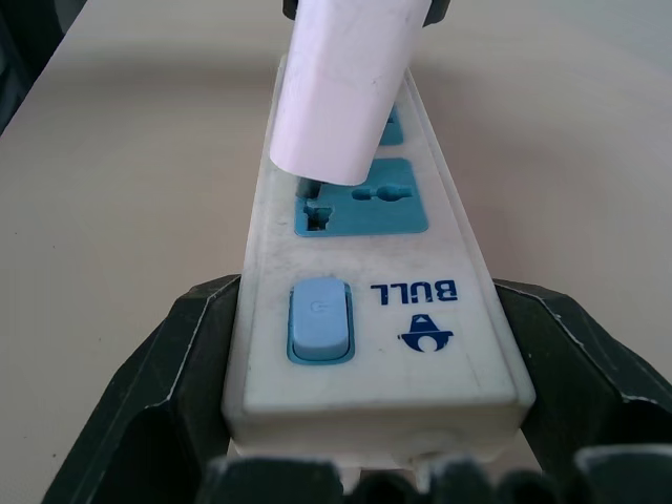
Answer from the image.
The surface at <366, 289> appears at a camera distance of 0.086 m.
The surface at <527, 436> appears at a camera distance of 0.074 m.
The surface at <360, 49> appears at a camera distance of 0.082 m.
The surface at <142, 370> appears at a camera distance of 0.061 m.
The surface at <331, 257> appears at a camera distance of 0.093 m.
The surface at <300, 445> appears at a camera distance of 0.075 m.
